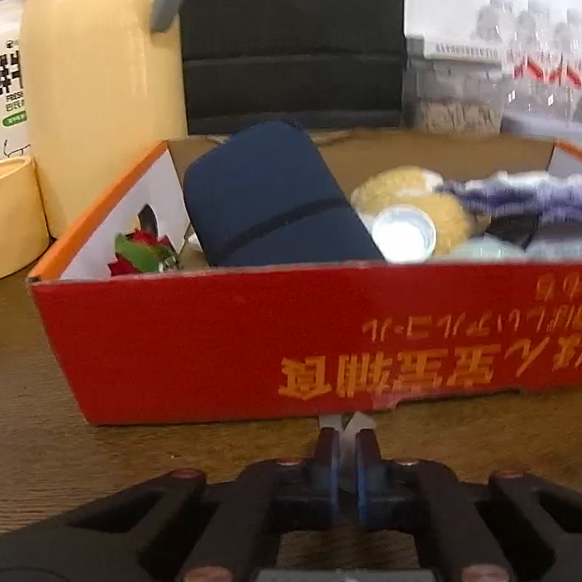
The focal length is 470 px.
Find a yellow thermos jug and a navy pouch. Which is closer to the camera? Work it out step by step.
Yellow thermos jug: pixel (105, 66), depth ≈ 27.2 cm
Navy pouch: pixel (274, 197), depth ≈ 20.4 cm
Depths: 20.4 < 27.2
Answer: navy pouch
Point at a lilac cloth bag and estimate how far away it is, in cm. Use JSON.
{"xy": [561, 195], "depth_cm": 19.8}
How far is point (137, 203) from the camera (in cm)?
25.0
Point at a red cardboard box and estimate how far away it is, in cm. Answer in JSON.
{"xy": [382, 345], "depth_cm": 16.9}
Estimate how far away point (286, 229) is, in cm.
19.7
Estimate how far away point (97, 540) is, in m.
0.062
